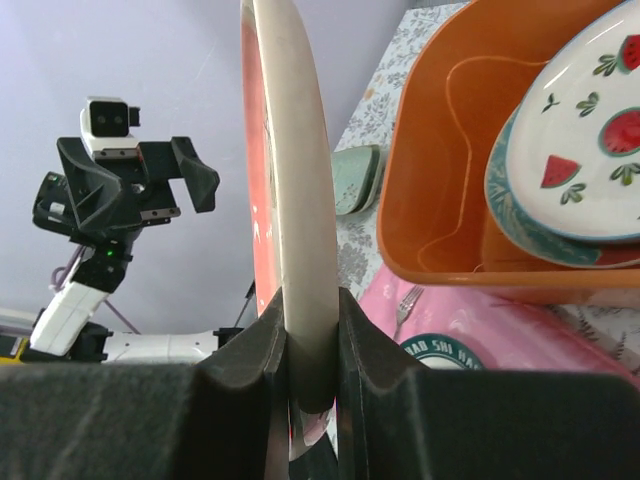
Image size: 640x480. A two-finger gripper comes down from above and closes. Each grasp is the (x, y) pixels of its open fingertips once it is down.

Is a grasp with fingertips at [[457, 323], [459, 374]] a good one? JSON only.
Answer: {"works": true}

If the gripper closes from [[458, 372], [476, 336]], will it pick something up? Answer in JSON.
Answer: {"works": true}

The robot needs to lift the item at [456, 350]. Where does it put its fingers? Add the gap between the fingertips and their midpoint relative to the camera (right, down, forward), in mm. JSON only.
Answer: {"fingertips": [[447, 316], [452, 380]], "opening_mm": 75, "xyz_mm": [152, 121, 460]}

